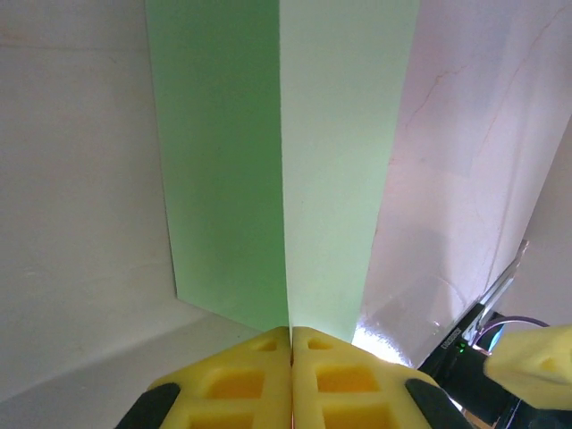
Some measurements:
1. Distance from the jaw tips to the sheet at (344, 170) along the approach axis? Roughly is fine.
0.06 m
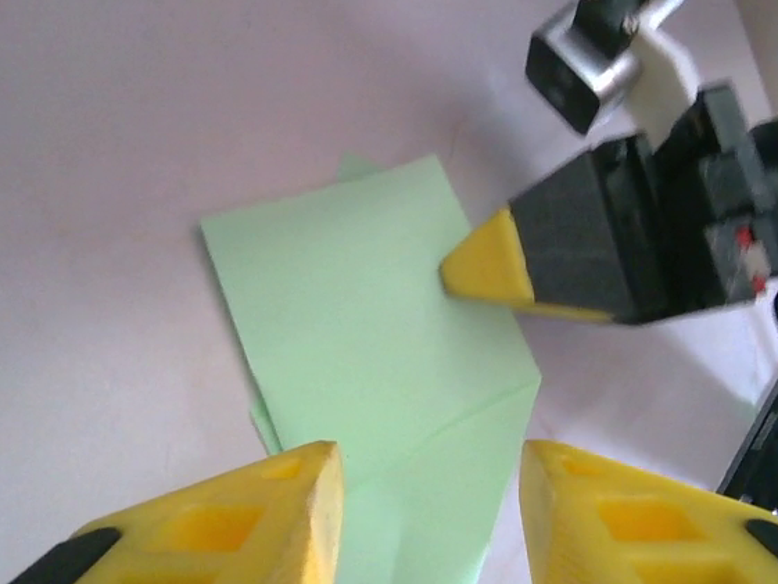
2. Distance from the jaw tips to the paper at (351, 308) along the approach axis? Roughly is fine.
0.10 m
